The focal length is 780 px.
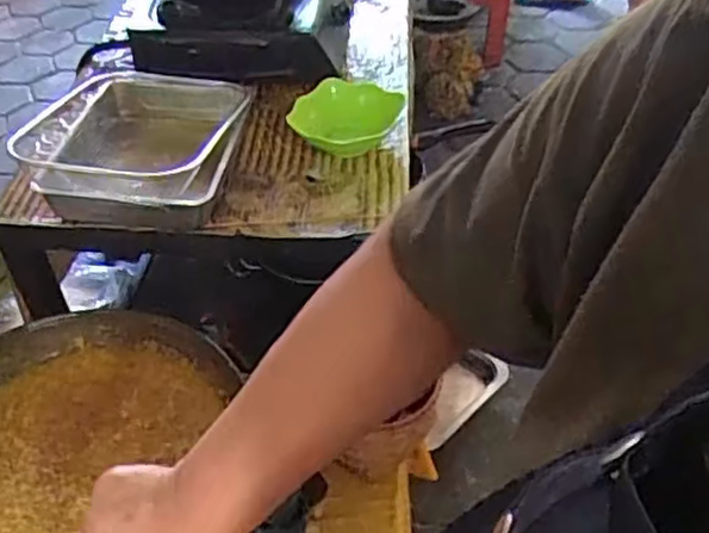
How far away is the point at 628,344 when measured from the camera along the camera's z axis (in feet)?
0.802

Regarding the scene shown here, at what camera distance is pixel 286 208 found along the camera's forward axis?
1.132m

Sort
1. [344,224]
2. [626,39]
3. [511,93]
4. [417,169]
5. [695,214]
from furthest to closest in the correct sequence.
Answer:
[511,93] → [417,169] → [344,224] → [626,39] → [695,214]

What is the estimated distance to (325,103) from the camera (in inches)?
47.76

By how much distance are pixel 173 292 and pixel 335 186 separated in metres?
0.761

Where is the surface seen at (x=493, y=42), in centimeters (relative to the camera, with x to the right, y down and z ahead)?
(45.1, -73.1, 255.0)

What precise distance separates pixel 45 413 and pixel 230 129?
44.7 cm

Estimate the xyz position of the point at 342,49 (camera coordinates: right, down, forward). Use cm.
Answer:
(-2.2, -39.9, 141.4)

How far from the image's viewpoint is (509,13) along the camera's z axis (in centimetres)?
262.3

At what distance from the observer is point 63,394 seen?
96.1 cm

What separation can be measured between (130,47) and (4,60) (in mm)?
1486

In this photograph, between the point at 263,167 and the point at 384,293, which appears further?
the point at 263,167

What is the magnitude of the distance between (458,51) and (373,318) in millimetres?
2198

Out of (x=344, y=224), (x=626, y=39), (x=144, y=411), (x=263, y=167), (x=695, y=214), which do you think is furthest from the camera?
(x=263, y=167)

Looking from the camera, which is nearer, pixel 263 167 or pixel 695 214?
pixel 695 214

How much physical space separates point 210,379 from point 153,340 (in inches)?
3.80

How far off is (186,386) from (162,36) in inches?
25.44

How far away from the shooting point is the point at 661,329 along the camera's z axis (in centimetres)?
23.5

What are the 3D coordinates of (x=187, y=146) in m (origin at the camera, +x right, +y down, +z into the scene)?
(-0.282, -0.203, 1.286)

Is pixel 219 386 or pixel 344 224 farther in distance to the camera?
pixel 344 224

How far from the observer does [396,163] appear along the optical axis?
118.3 cm

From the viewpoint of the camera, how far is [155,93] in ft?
4.036

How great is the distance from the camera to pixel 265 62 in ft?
4.483
